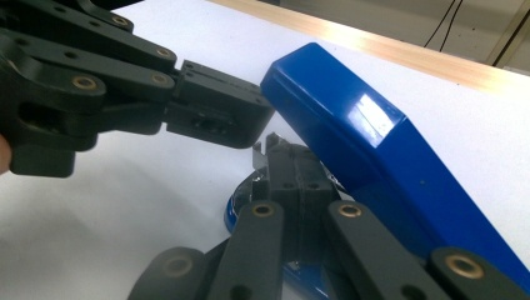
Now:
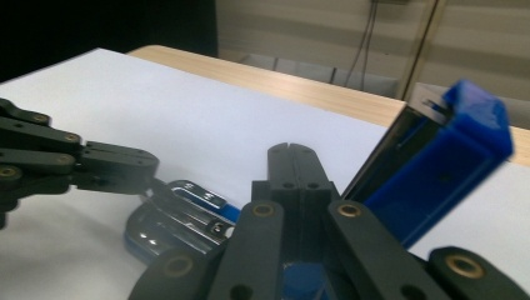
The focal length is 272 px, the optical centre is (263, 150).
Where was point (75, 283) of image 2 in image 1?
hidden
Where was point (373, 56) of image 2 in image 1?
[456, 31]
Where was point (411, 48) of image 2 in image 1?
[509, 23]
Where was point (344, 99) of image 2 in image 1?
[465, 71]
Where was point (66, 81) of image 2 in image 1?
[142, 23]
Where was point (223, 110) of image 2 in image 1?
hidden
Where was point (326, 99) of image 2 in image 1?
[442, 69]
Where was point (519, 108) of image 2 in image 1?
out of view
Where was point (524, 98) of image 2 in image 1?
out of view
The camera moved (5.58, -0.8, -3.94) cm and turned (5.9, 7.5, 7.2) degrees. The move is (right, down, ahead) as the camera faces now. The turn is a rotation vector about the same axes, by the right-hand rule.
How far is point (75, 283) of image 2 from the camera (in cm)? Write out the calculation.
Match in image 1: hidden, so can't triangulate
Estimated depth ≈ 15.4 cm
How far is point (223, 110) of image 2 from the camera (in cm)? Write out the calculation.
Match in image 1: hidden, so can't triangulate
Estimated depth ≈ 29.2 cm
